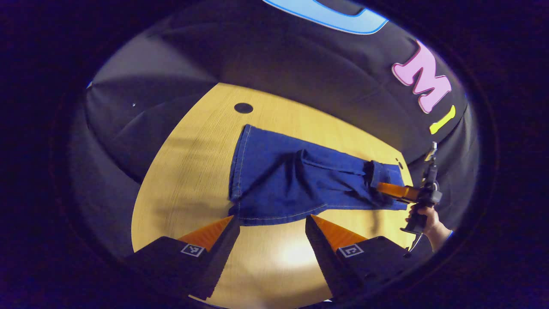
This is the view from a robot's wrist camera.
is the camera less than 0.31 m away from the pale wooden desk seen at [188, 172]
(Y/N)
Y
How far from the camera would you say the spot at [260, 258] is?
0.172 m
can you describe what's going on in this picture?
a dark blue piece of clothing with light stitching is lying on a light wooden table, seen through a round fisheye view. a gripper with black and orange jaws reaches in from the bottom, and a similar orange-tipped tool with a hand by it is at the right end of the cloth. behind the table there's a dark covering with big colorful letters on it.
what's the real distance the pale wooden desk seen at [188, 172] to the spot at [365, 121]
0.623 m
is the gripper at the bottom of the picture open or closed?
it's open
